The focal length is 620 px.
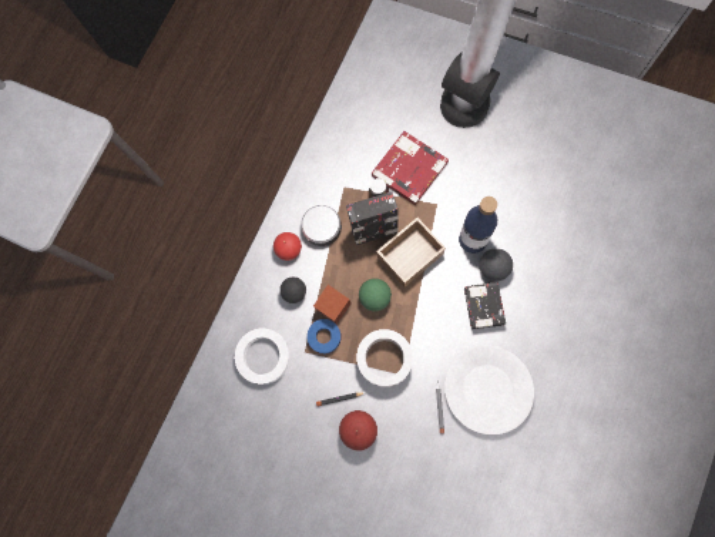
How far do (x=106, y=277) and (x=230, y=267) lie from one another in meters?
0.43

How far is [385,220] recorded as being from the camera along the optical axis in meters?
1.22

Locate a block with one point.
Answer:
(332, 304)

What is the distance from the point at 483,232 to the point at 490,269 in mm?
103

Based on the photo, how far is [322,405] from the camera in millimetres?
1262

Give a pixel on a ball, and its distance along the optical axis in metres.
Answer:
[496,264], 1.245 metres

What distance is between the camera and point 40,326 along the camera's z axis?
2124 millimetres

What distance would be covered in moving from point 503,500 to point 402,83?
90.0 centimetres

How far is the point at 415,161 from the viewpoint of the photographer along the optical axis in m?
1.35

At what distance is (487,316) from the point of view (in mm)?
1259

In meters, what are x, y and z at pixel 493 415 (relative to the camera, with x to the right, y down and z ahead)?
(0.263, 0.284, 1.241)

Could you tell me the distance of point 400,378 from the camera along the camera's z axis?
1222 mm

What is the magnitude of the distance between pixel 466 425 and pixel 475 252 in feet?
1.14

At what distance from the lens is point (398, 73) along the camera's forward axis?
1.42 meters

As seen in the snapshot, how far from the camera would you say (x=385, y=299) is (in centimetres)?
125.1

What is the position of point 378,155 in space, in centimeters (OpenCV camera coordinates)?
(4.6, -25.0, 138.1)

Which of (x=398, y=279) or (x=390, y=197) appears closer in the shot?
(x=390, y=197)

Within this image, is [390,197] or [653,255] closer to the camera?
[390,197]

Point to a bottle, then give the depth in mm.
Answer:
(479,225), 1163 mm
